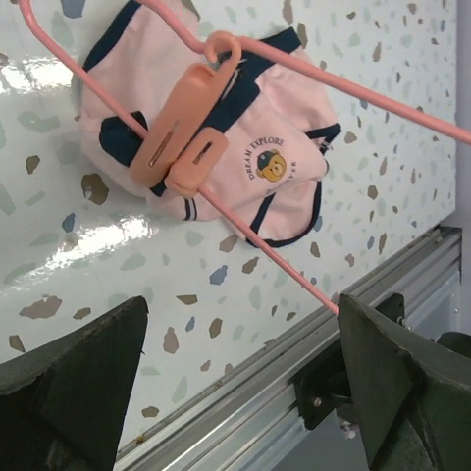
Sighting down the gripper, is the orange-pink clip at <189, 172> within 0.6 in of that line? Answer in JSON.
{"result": false}
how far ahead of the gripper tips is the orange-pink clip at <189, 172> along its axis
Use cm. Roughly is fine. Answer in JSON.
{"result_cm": 4}
